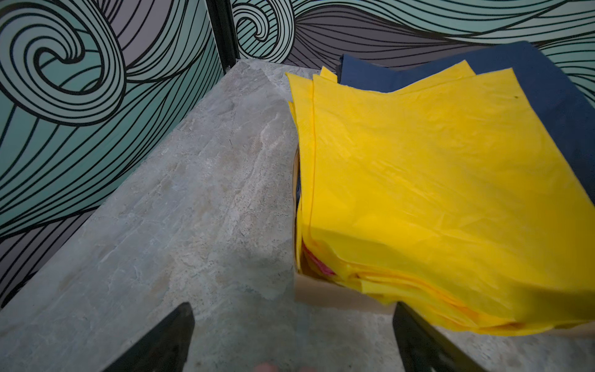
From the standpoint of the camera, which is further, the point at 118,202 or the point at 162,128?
the point at 162,128

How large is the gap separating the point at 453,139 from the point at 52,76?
36.3 cm

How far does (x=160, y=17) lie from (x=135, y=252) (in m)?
0.293

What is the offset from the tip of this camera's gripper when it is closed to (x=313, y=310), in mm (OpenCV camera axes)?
(16, 30, 57)

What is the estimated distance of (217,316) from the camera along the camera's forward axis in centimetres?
15.1

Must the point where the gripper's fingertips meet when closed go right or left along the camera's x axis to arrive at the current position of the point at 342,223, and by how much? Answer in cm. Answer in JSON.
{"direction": "right", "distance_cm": 3.0}

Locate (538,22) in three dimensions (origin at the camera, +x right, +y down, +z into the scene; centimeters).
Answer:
(33.0, -21.3, 28.1)

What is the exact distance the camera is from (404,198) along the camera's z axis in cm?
13.9

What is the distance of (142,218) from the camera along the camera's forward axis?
0.199 metres

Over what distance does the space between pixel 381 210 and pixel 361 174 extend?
0.027m

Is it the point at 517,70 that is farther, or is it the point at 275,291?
the point at 517,70

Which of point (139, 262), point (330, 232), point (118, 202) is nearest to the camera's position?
point (330, 232)

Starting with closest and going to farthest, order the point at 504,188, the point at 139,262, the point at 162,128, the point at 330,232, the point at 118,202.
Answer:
the point at 330,232 < the point at 504,188 < the point at 139,262 < the point at 118,202 < the point at 162,128

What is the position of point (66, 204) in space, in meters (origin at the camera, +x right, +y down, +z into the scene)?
(-0.245, 0.012, 0.225)

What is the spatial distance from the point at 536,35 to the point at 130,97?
55.4cm

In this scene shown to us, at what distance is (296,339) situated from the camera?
141mm

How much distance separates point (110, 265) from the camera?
0.568 ft

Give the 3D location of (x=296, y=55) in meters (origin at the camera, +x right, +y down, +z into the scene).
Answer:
(0.007, -0.242, 0.396)

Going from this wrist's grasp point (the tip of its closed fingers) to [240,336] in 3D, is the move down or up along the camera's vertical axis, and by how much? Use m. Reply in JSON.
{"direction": "down", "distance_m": 0.042}

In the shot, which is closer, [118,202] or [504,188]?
[504,188]

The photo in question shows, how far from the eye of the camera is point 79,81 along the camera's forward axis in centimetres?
21.5

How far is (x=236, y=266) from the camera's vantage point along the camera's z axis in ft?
0.565

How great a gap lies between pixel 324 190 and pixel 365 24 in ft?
1.100

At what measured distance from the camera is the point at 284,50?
396 mm

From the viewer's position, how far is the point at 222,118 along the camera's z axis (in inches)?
11.26

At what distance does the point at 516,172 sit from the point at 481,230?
0.060 meters

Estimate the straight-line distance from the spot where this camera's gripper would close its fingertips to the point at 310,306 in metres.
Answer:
0.066
